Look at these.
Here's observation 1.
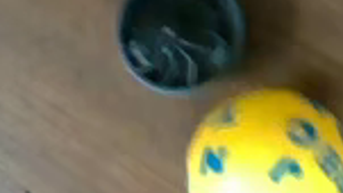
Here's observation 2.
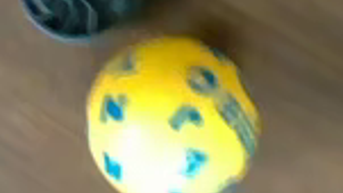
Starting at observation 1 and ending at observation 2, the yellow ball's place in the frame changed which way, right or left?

left

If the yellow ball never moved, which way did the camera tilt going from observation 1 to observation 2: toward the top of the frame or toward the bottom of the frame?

toward the bottom of the frame

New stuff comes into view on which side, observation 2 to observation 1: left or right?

left

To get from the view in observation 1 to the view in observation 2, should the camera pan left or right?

right

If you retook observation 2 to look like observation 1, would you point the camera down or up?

up

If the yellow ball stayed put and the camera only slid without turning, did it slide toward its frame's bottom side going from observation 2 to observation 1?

no

